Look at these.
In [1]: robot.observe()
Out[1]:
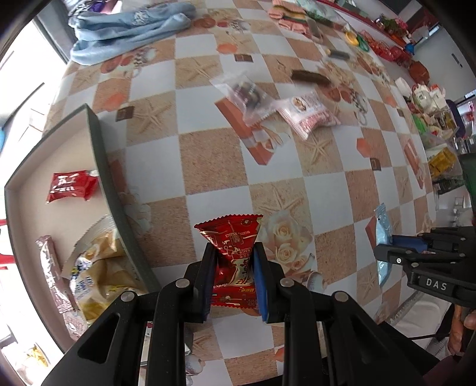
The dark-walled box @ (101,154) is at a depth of 15.2 centimeters.
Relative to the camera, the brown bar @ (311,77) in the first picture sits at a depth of 20.1 centimeters.
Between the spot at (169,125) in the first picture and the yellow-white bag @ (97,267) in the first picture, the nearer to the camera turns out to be the yellow-white bag @ (97,267) in the first picture.
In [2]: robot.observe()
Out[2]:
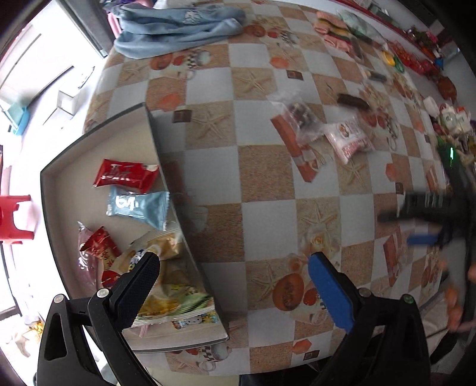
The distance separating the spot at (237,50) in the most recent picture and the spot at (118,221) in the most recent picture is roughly 30.6 centimeters.
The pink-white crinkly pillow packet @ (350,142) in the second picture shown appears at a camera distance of 19.1 centimeters.
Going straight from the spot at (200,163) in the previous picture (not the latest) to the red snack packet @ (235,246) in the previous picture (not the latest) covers 10.3 centimeters.
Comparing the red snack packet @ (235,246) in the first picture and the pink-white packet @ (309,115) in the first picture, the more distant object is the pink-white packet.
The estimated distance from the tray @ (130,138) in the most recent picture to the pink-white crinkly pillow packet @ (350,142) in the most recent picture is 28.3 centimeters.
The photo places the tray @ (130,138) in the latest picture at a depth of 19.9 centimeters.
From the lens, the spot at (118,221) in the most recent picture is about 19.2 centimeters away.
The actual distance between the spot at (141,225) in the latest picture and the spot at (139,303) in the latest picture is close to 13.4 centimeters.
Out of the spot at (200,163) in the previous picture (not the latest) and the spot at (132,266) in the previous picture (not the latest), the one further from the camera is the spot at (200,163) in the previous picture (not the latest).
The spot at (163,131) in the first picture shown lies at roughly 17.9 centimeters from the camera.
